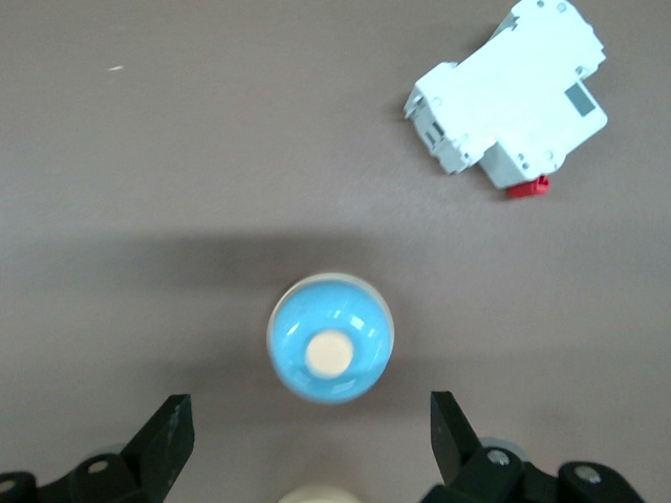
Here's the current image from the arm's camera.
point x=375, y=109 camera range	8.3 in
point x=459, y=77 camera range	6.9 in
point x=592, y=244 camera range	8.4 in
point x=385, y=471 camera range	8.6 in
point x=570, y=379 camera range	8.6 in
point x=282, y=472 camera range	8.6 in
